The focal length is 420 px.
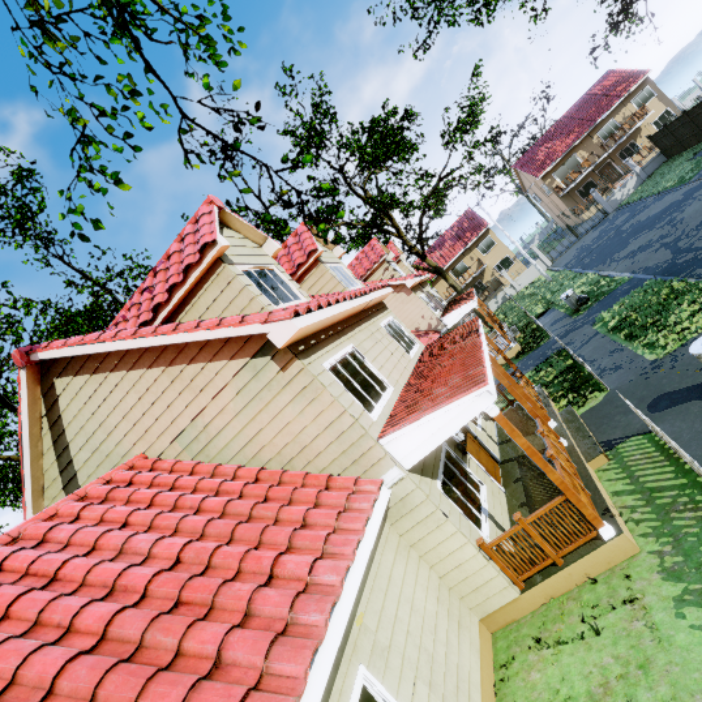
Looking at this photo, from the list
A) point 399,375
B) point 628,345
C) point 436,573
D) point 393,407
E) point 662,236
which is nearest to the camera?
point 436,573

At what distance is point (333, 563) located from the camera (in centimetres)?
508

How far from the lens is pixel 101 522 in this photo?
6.31 meters

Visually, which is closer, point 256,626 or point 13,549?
point 256,626

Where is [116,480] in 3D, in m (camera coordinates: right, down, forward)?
(-4.02, 2.24, 7.49)

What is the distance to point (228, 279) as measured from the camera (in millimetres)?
7588

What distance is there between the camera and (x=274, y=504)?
6.39 metres

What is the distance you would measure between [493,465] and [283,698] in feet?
28.4

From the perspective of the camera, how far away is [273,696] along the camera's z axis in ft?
11.7

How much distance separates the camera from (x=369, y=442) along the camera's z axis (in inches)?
276

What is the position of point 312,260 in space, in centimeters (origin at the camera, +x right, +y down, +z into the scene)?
(-108, -262, 1214)

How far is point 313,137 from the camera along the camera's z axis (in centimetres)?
2485

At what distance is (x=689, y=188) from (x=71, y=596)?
29.2 meters

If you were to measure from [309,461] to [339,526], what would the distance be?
1.72 metres

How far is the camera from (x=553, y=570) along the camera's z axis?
21.9ft

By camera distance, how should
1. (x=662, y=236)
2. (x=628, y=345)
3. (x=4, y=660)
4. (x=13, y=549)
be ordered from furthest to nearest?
(x=662, y=236) > (x=628, y=345) > (x=13, y=549) > (x=4, y=660)

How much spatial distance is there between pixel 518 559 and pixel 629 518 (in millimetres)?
2041

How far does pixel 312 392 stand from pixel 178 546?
113 inches

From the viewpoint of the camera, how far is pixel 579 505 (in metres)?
6.34

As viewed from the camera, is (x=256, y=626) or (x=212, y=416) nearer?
(x=256, y=626)

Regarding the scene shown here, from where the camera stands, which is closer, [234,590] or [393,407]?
[234,590]

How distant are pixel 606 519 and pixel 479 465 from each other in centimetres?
341

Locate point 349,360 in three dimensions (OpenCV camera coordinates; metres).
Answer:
(-0.02, 0.20, 8.73)
